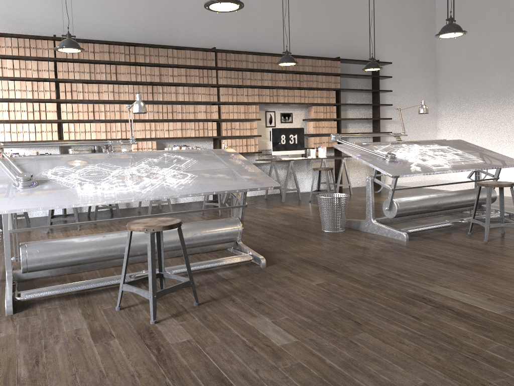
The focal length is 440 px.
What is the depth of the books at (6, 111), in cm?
575.6
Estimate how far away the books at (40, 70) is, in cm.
592.9
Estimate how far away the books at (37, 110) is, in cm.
592.5
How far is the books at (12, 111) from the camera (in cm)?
579.3
